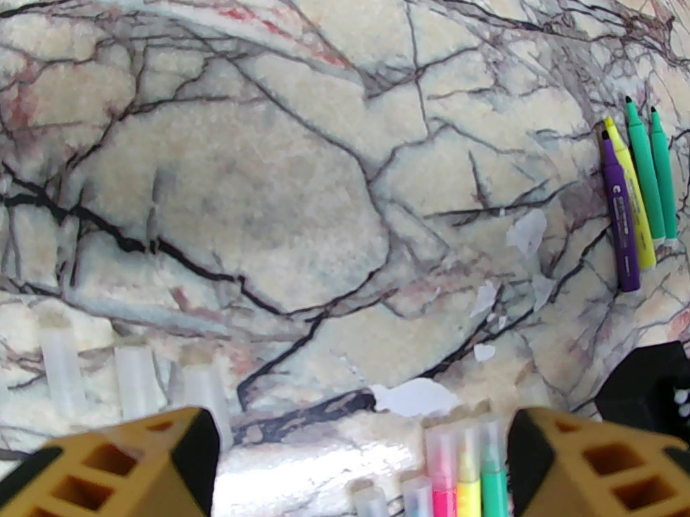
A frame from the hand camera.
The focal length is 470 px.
The up/down move of the end effector in its own frame that lines it up with the cap @ x=416, y=490 is 137 millimeters down.
Taken left-right from the claw, the yellow marker @ x=640, y=218 is located 220 millimeters right.
The axial distance from the jaws to the purple marker @ x=615, y=183 is 196 millimeters.
In the pointing direction, the distance still to close between the jaws and the cap @ x=416, y=490 is 49 millimeters.
Only counting the approach direction, the yellow marker @ x=640, y=218 is forward of the fingertip plane by 190 millimeters.
From the hand's current position, the purple marker @ x=615, y=183 is to the right.
